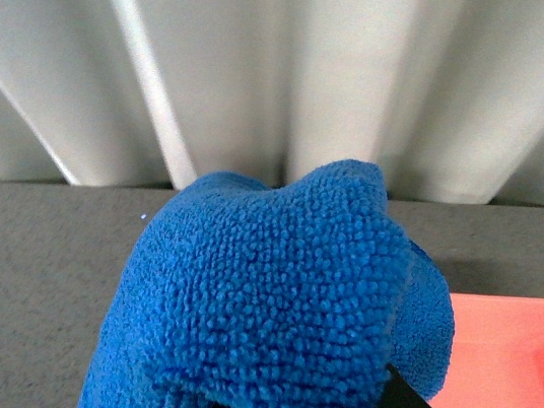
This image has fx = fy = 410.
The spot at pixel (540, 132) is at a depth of 37.5 centimeters.
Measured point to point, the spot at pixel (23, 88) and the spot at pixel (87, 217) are 17.3 centimeters apart.
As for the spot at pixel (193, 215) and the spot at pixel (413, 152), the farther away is the spot at pixel (413, 152).
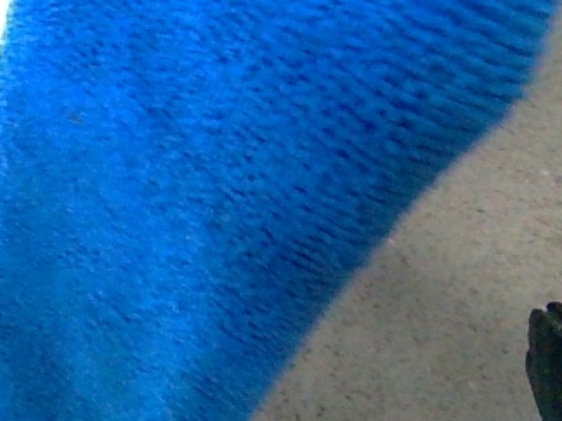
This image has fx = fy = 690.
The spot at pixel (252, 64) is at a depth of 8.6 centimeters.
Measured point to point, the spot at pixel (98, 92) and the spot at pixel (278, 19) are 3.4 centimeters apart.
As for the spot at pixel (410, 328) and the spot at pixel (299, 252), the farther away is the spot at pixel (410, 328).
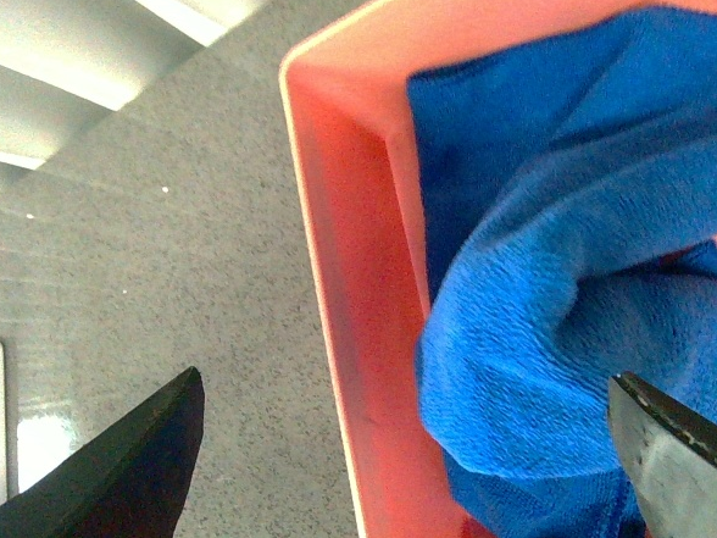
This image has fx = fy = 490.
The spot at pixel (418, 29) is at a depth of 25.3 centimeters.
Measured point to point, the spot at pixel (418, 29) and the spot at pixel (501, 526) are 26.3 centimeters apart.
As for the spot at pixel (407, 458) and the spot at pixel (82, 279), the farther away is the spot at pixel (82, 279).
